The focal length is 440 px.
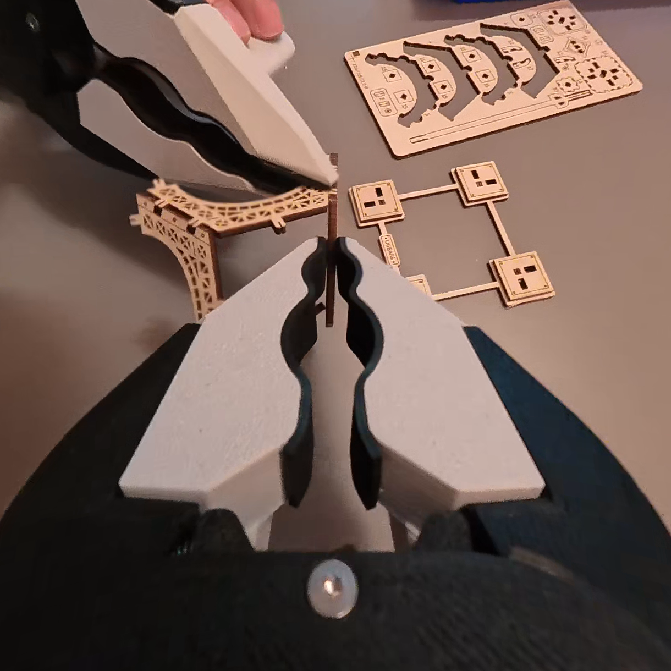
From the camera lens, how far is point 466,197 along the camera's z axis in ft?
0.754

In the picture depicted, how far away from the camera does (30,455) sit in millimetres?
196

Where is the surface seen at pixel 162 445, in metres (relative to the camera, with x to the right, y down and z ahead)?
(-0.027, 0.016, 0.072)

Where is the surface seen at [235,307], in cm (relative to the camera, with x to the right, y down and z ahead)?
(-2.2, -0.7, 9.9)

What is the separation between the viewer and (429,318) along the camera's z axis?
0.098 meters

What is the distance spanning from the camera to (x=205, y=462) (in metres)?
0.070

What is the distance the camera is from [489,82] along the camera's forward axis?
256 millimetres

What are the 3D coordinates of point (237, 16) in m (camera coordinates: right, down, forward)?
(-0.034, -0.112, 0.141)

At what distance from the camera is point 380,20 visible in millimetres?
277

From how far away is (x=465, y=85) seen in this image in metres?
0.259

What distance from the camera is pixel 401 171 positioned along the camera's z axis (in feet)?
0.787

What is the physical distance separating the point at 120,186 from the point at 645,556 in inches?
10.33

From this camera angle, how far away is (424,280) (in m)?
0.215
